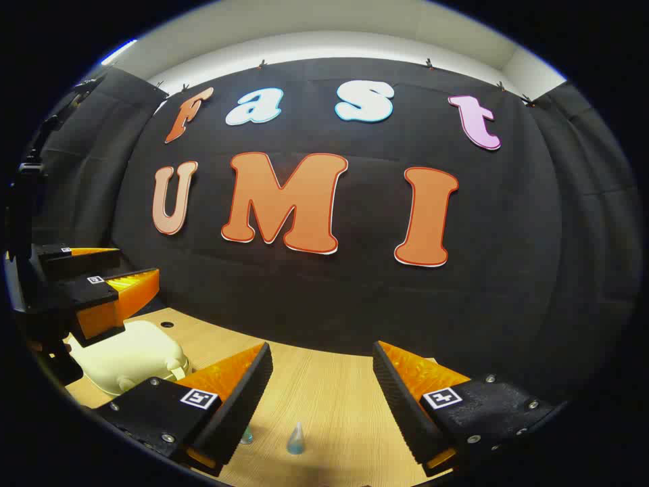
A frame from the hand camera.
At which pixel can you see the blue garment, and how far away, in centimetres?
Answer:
I can't answer that: there isn't a blue garment in the photo.
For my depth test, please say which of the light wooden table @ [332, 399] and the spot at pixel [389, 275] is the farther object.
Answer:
The spot at pixel [389, 275] is the more distant one.
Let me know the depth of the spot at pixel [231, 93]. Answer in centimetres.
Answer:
69.2 centimetres.
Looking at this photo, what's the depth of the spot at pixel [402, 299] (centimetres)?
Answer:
58.1 centimetres or so.
